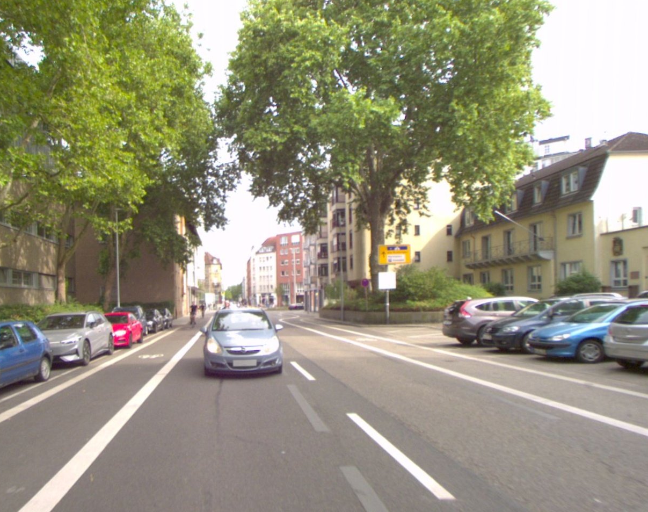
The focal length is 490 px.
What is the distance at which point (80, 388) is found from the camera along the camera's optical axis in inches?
366

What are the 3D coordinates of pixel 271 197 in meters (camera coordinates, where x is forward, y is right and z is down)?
(42.69, -4.92, -4.89)

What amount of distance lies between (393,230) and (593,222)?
14.1m

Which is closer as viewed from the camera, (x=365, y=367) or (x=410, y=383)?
(x=410, y=383)

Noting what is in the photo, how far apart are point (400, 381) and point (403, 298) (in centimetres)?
2315

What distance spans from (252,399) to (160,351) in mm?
10167

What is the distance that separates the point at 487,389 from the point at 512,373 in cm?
255

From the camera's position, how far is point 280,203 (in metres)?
47.2

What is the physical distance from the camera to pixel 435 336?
23118mm

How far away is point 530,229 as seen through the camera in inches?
1658

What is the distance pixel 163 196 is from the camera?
126ft

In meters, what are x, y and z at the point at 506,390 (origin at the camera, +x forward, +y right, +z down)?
(9.53, 3.19, 2.48)

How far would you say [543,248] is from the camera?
41106mm

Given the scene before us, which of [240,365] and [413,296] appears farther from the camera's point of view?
[413,296]

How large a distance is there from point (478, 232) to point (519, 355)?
118ft

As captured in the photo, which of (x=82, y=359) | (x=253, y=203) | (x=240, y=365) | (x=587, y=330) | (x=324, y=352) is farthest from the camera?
(x=253, y=203)

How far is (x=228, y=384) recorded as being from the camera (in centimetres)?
955

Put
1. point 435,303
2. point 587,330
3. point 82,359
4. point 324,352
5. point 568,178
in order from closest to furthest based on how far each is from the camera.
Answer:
1. point 82,359
2. point 587,330
3. point 324,352
4. point 435,303
5. point 568,178

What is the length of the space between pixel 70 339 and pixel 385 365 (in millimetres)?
8232

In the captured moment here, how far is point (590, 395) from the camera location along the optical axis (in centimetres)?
937

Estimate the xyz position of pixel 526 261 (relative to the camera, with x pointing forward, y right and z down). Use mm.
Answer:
(42092, 15077, 708)

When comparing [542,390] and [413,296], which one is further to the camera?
[413,296]

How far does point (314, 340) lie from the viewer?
67.1 ft
